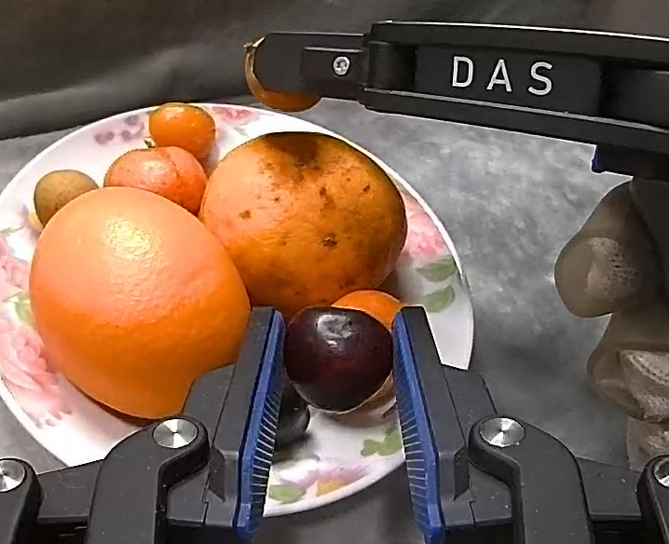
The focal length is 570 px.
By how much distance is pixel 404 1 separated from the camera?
0.314 m

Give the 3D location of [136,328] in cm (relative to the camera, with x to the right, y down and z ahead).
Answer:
(-5.1, 1.6, 14.3)

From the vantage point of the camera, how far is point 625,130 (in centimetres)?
8.4

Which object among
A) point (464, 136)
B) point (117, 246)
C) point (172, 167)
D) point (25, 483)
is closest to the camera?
point (25, 483)

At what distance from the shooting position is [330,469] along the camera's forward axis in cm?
16.3

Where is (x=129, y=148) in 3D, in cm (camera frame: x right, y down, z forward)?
(-8.7, -5.0, 22.9)

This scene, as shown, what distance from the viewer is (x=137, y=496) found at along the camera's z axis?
2.78 inches

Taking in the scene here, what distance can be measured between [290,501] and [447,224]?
169mm

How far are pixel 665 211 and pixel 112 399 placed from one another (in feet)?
0.509

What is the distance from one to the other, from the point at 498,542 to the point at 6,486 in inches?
2.77

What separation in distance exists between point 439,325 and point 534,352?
0.059 meters

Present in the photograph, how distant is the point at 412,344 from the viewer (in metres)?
0.111

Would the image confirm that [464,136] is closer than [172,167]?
No

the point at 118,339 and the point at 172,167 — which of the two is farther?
the point at 172,167

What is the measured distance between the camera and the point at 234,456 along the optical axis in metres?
0.081

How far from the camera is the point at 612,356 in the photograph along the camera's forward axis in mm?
134

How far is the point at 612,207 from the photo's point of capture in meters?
0.136

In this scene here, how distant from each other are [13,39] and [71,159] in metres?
0.074

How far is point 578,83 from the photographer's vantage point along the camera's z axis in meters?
0.086

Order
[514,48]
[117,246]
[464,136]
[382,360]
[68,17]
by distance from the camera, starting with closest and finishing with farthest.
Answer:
[514,48] → [382,360] → [117,246] → [68,17] → [464,136]

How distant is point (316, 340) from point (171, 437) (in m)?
0.046

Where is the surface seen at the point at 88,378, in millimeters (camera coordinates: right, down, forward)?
(-69, 32, 150)

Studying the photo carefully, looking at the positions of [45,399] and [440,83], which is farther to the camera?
[45,399]
